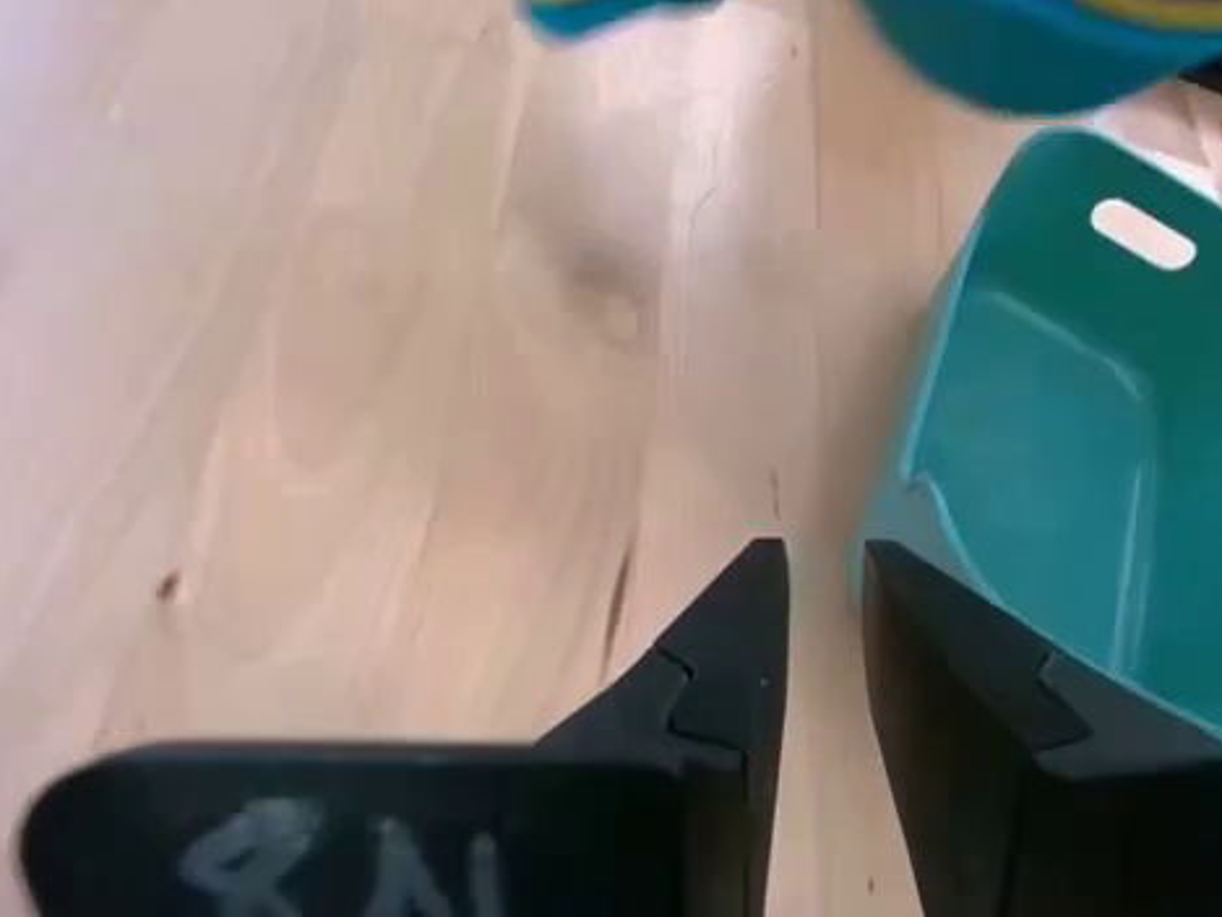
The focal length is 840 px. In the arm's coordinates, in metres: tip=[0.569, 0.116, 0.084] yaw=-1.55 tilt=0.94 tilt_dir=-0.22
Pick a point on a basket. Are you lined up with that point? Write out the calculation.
Basket: pixel (1132, 475)
Going straight down, the gripper lands at: (660, 727)
Error right in the picture ~ 0.144 m
Error up in the picture ~ 0.086 m
Picture right, in the arm's axes = (cos(yaw), sin(yaw)) = (cos(-1.55), sin(-1.55)) = (0.021, -1.000)
Picture up, in the arm's axes = (-sin(yaw), cos(yaw)) = (1.000, 0.021)
Move = error right * picture right + error up * picture up = 0.144 * (0.021, -1.000) + 0.086 * (1.000, 0.021) = (0.089, -0.142) m
New position = tip + move = (0.569, 0.116) + (0.089, -0.142) = (0.658, -0.026) m
Length of the move = sqrt(0.089**2 + (-0.142)**2) = 0.168 m
Lined up (within 0.02 m)? 0.168 >= 0.02, so no
